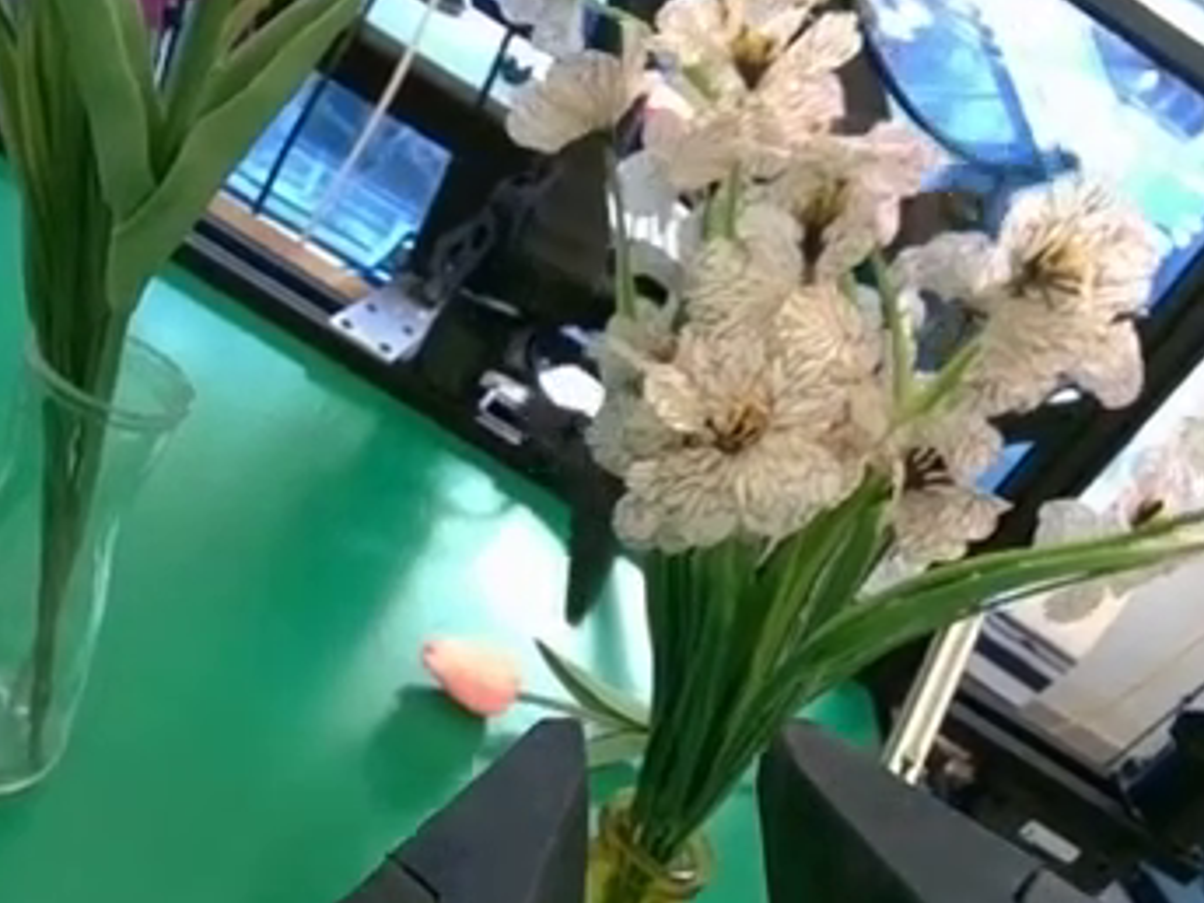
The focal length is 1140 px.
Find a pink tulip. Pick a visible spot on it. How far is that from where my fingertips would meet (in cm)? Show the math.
Where the fingertips would meet: pixel (644, 779), depth ≈ 11.0 cm
Pink tulip: pixel (467, 673), depth ≈ 53.5 cm
Ahead = object depth - fingertip depth = 53.5 - 11.0 = 42.5 cm
Right of the fingertips ≈ -4.4 cm
Down from the fingertips ≈ 2.5 cm
Total distance = sqrt(ahead^2 + right^2 + down^2) = sqrt(42.5^2 + (-4.4)^2 + 2.5^2) = 42.8 cm
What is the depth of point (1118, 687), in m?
3.442
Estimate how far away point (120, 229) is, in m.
0.284
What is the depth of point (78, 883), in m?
0.362
